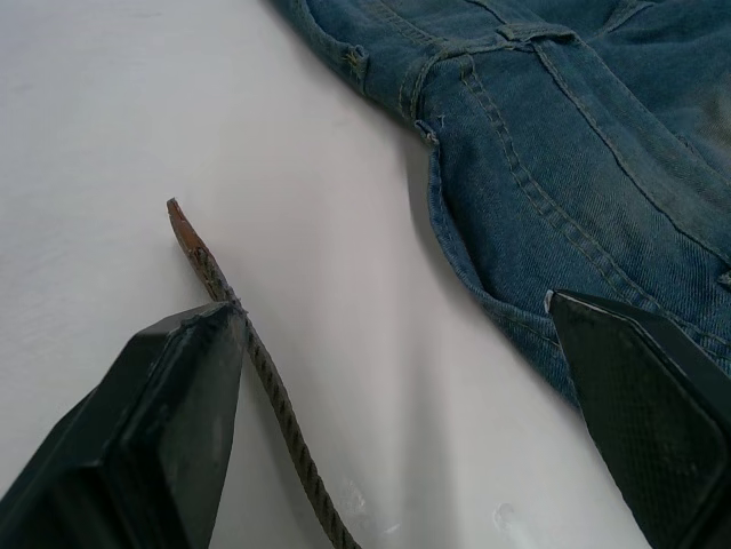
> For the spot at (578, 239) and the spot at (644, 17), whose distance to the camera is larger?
the spot at (644, 17)
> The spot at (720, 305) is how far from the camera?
16.3 cm
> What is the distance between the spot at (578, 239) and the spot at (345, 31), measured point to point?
16.3 cm
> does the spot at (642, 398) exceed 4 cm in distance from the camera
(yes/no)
yes
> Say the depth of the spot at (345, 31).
23.9 cm
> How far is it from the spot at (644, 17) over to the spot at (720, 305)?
19.1 cm
